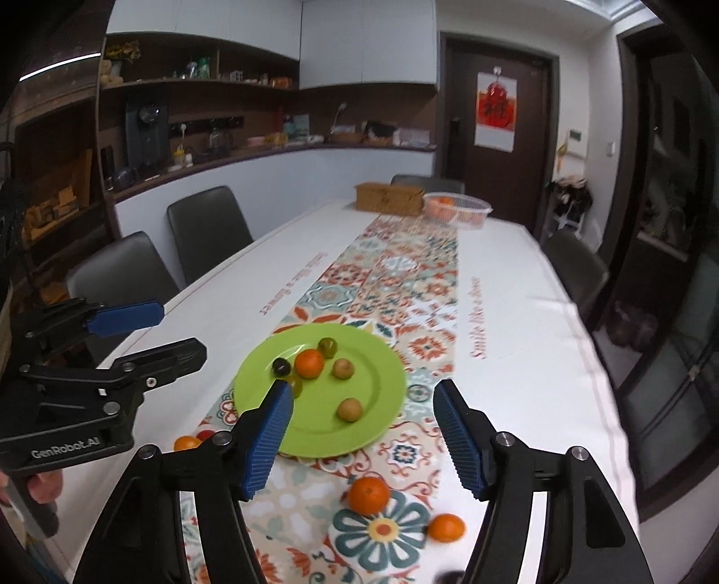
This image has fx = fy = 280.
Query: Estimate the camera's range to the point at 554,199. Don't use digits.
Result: one hundred sixty-six centimetres
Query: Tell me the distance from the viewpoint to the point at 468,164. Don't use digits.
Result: one hundred ninety-seven centimetres
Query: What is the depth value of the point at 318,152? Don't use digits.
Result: one hundred eighty-three centimetres
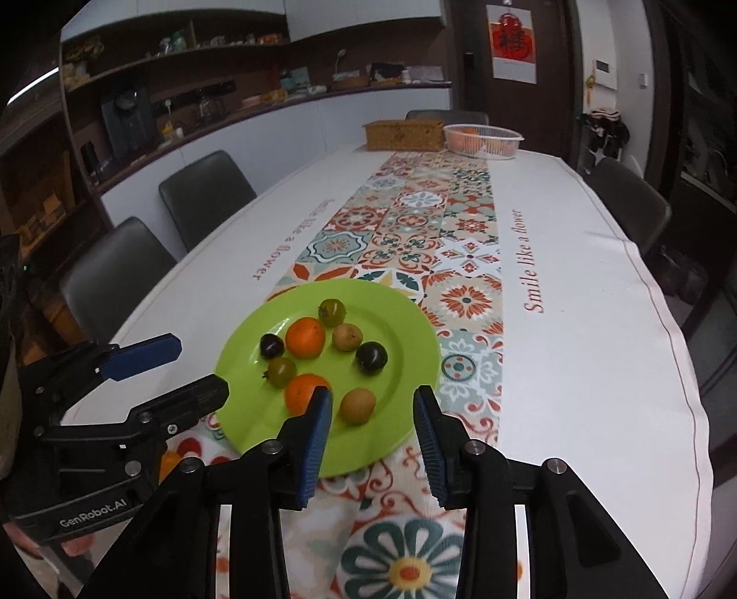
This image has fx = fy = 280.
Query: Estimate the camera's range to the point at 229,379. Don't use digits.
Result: twenty-five centimetres
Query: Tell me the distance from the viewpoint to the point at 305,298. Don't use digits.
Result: thirty-two centimetres
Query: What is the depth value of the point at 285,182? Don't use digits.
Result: seventy-three centimetres
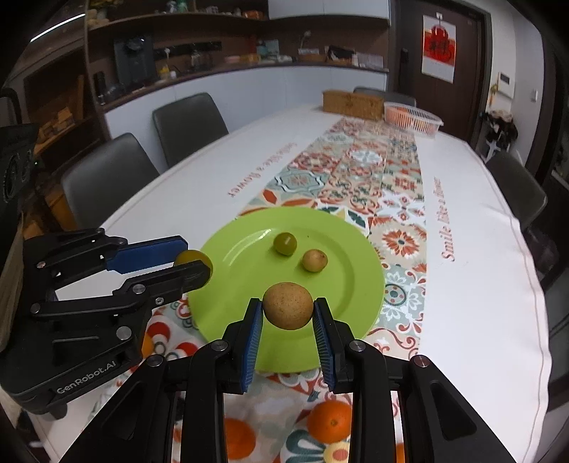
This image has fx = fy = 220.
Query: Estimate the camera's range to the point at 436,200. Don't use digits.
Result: thirty-six centimetres
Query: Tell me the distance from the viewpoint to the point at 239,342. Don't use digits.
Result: eight centimetres
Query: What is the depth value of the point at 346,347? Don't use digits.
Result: eight centimetres
